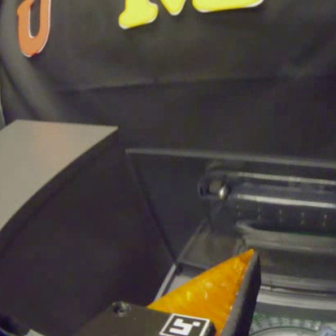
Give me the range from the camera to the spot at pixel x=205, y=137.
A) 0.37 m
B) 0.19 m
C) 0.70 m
C)
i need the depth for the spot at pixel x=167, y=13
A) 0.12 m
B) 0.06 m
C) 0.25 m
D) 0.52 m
D)
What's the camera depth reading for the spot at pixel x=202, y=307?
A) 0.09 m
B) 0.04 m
A)
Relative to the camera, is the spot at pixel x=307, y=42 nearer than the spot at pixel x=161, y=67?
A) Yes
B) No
A)
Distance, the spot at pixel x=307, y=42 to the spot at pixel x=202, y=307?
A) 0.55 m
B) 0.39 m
A)
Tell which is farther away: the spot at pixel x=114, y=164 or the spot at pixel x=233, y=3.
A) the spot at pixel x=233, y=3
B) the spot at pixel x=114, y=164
A)
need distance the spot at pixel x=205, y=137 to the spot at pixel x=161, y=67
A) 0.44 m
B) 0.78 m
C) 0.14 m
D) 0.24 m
D)
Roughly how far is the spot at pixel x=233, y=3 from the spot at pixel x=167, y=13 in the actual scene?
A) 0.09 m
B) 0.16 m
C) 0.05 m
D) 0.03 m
B)
